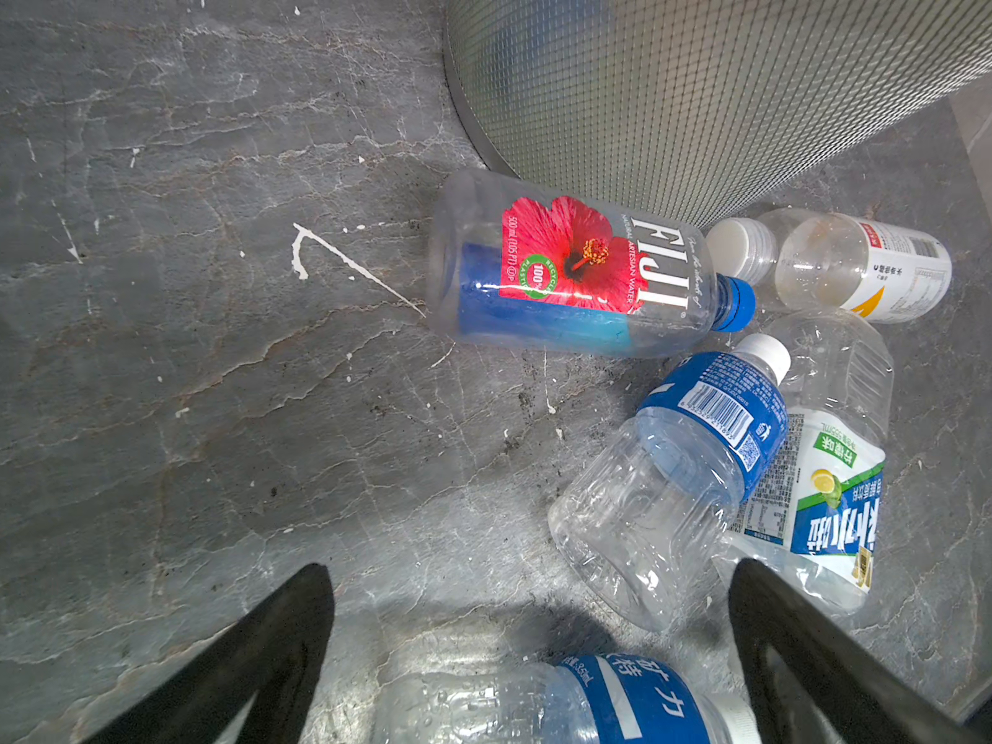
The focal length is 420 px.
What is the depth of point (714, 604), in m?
0.239
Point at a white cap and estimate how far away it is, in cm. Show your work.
Position in the image: (759, 345)
Edge pixels: (745, 337), (788, 369)
Span in pixels = sqrt((788 - 745)**2 + (369 - 337)**2) = 54 px
Actual span ~ 2.9 cm
Depth = focal length * actual span / span in pixels = 420 * 2.9 / 54 = 22.6 cm
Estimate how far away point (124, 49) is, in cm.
17.8
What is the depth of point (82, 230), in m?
0.161
